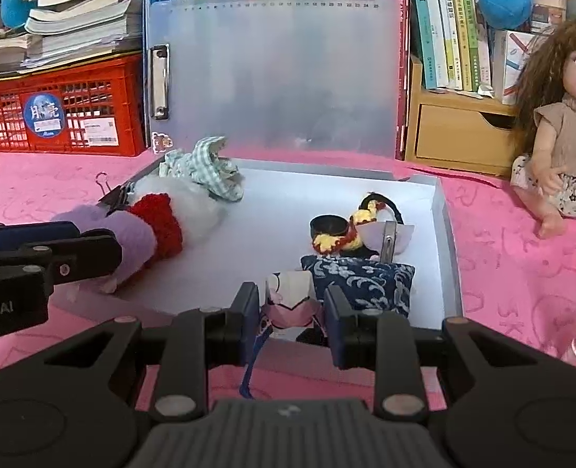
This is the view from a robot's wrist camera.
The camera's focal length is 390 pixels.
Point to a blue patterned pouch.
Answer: (361, 285)
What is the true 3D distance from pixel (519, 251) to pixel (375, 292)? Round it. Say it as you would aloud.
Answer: eighteen centimetres
